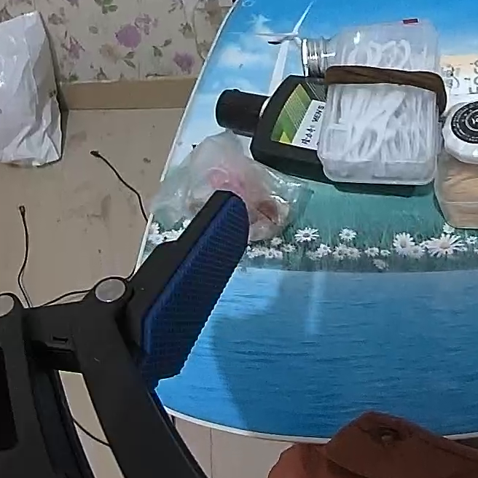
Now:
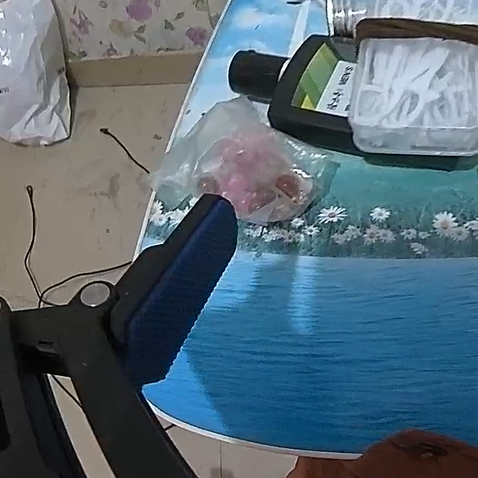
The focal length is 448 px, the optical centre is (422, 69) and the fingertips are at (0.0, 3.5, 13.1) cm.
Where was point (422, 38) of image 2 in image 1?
[381, 83]
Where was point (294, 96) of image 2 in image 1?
[273, 132]
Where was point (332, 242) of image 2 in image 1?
[306, 258]
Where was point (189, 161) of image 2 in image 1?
[182, 188]
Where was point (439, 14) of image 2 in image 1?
[398, 60]
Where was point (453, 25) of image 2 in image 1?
[407, 72]
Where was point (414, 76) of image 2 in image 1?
[374, 117]
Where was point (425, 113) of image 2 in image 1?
[383, 148]
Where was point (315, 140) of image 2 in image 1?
[291, 170]
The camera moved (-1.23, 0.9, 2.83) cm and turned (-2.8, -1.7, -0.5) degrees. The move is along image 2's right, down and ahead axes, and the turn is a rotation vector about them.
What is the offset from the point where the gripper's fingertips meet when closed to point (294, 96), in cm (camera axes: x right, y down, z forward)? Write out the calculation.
Match in image 1: (273, 132)
Lens distortion: too large to triangulate
Depth ≈ 19.9 cm
Right of the camera ≈ -5.9 cm
Down from the camera ≈ 1.3 cm
Offset = (right, down, depth) − fingertips = (-5.9, 1.3, 19.9) − (0.0, 3.5, 13.1) = (-5.9, -2.2, 6.8) cm
Is that point where the fingertips would close? no
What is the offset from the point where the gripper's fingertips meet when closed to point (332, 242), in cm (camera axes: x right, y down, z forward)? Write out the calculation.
Match in image 1: (306, 258)
Lens distortion: too large to triangulate
Depth ≈ 17.1 cm
Right of the camera ≈ -3.7 cm
Down from the camera ≈ 7.1 cm
Offset = (right, down, depth) − fingertips = (-3.7, 7.1, 17.1) − (0.0, 3.5, 13.1) = (-3.7, 3.6, 4.0) cm
Is that point where the fingertips would close? no
